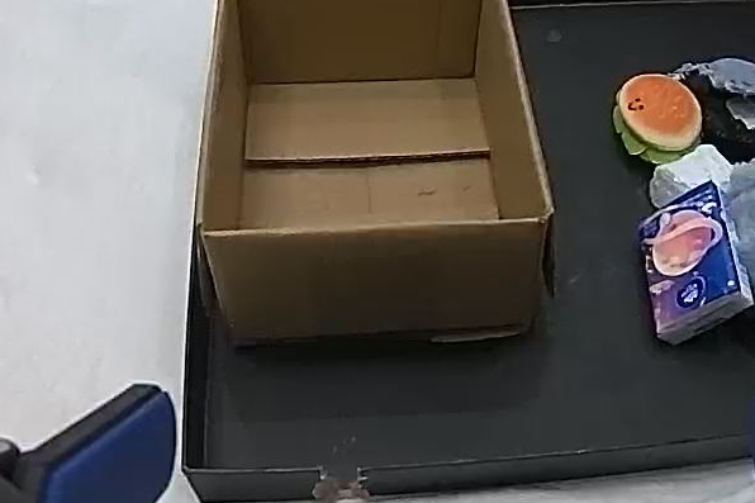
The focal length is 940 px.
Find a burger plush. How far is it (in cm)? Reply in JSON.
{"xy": [658, 114], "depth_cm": 53.9}
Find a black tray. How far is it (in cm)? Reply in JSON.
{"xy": [578, 416], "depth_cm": 44.0}
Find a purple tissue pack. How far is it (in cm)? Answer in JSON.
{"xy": [692, 262], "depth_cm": 46.3}
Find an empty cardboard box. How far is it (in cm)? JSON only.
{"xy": [373, 148], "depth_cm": 53.8}
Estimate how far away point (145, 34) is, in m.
0.620
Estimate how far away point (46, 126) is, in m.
0.556
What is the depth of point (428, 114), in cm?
55.8
